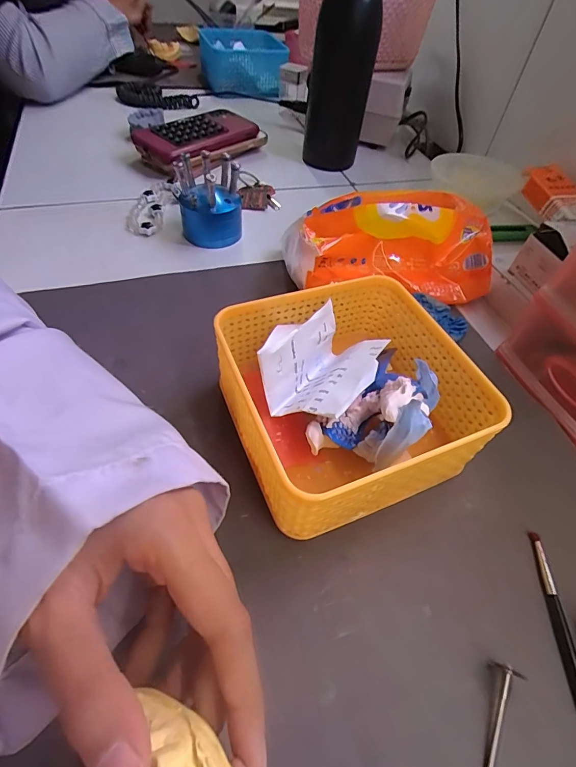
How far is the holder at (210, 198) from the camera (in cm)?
37.7
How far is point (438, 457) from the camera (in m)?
0.208
